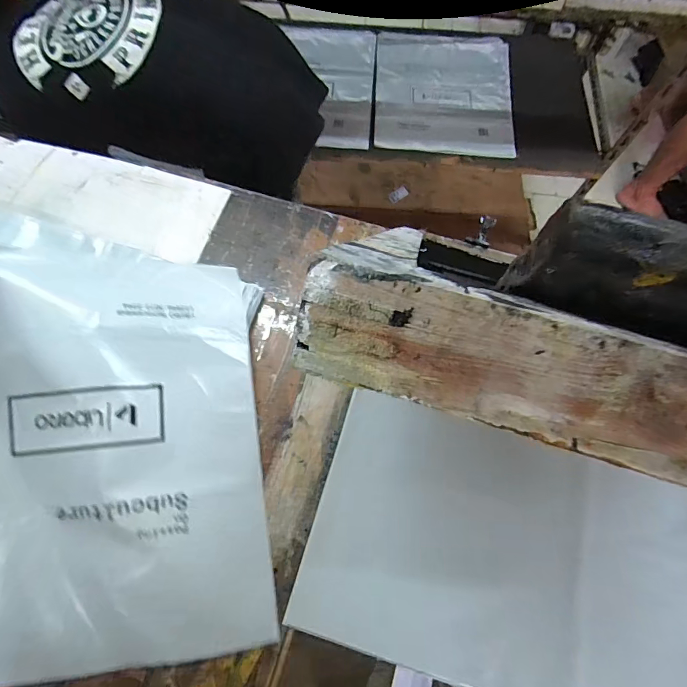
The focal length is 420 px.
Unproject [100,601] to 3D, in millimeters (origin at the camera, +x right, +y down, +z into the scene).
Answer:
(-278, 295, 477)

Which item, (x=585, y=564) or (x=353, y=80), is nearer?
(x=585, y=564)

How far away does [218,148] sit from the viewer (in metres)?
0.88

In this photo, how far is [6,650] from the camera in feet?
1.50

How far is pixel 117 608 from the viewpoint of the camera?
1.567ft

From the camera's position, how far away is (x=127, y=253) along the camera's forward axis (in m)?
0.65

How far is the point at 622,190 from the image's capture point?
1.80 metres

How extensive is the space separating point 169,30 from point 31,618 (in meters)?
0.92

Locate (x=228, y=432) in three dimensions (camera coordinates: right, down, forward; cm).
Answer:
(-15.2, 11.8, 55.2)

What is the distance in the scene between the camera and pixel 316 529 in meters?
0.53

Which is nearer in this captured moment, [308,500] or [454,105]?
[308,500]

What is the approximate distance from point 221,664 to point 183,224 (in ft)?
2.01

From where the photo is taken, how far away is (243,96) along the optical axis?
850mm

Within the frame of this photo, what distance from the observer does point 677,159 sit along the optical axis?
5.157ft

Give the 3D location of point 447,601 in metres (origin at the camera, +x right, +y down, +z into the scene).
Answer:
(0.129, 0.321, 0.519)

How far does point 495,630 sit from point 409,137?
122.4 centimetres

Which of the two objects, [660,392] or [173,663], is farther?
[173,663]

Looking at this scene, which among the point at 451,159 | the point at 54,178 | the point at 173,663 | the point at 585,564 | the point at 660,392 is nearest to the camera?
the point at 660,392

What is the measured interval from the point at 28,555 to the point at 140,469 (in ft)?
0.51

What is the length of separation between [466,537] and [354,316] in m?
0.53

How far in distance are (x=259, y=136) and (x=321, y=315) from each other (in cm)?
89.5

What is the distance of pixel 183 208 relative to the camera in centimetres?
70.5

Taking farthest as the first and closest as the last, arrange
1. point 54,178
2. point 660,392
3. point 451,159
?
point 451,159 > point 54,178 > point 660,392
